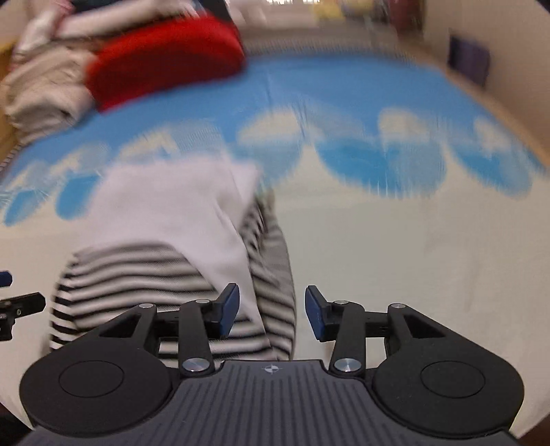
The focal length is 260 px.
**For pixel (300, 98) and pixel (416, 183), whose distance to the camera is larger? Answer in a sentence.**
Pixel (300, 98) is further.

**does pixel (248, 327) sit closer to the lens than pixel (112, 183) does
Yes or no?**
Yes

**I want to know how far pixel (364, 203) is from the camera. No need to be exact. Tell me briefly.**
Looks like 35 centimetres.

